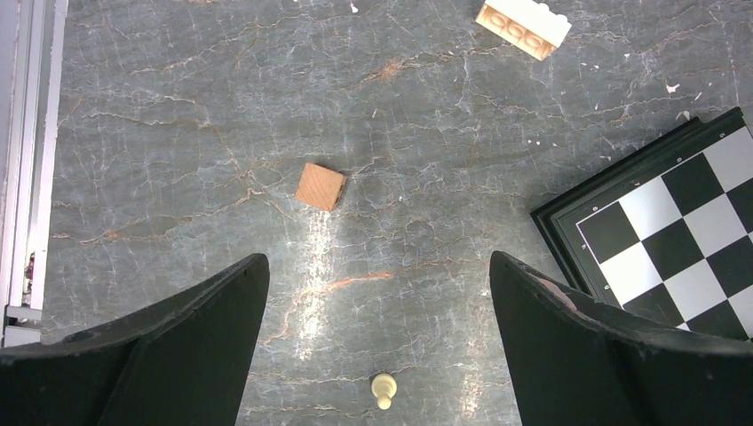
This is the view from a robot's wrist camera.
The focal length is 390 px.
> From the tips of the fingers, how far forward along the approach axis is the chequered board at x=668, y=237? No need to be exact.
About 8 centimeters.
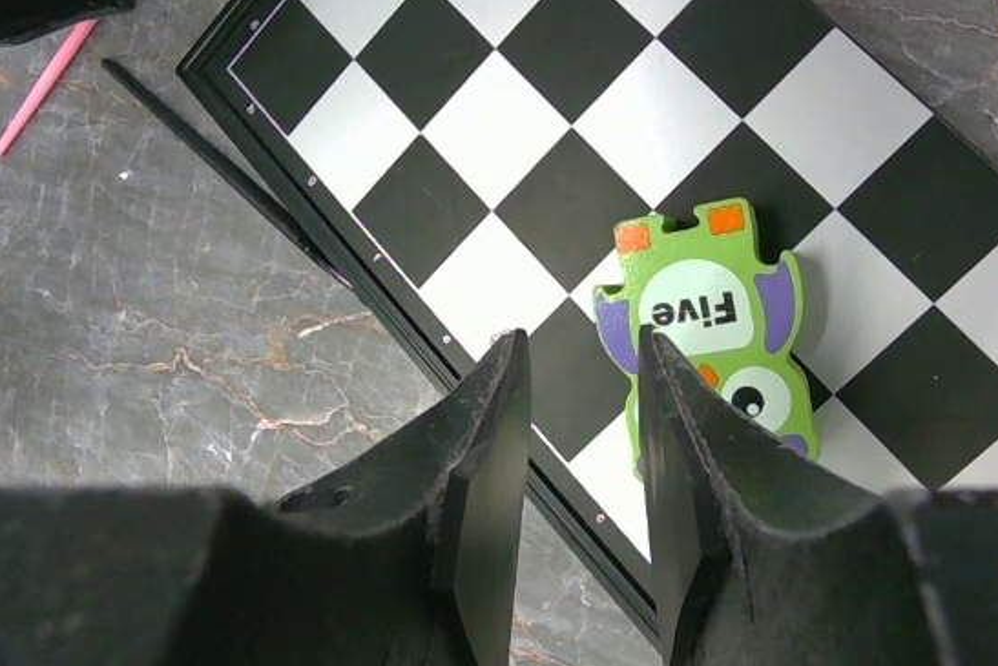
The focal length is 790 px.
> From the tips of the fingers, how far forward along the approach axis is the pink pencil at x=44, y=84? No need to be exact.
About 19 centimeters.
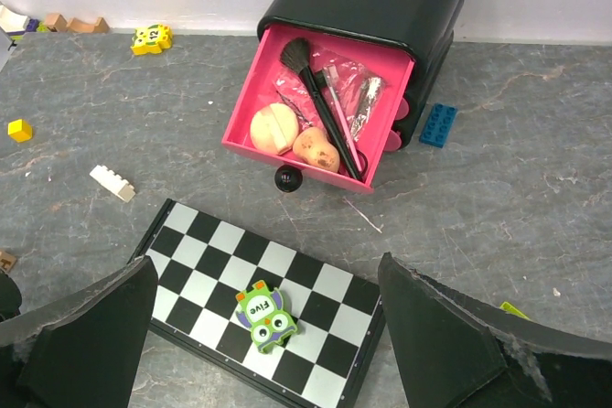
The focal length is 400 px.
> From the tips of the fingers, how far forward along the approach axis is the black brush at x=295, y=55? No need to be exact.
About 35 centimeters.
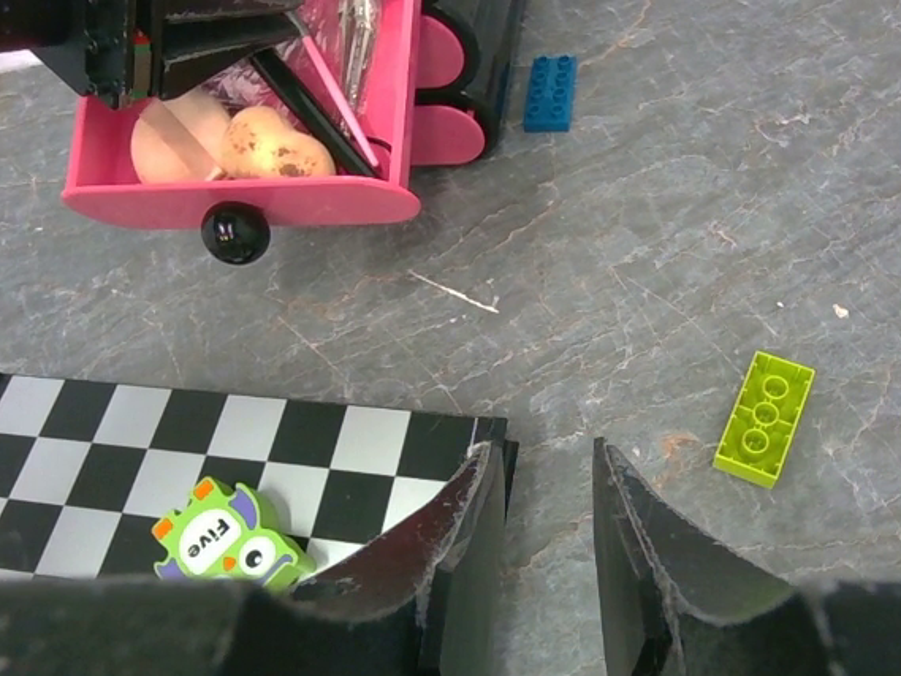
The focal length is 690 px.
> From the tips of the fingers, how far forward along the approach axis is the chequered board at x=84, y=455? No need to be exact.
About 12 centimeters.
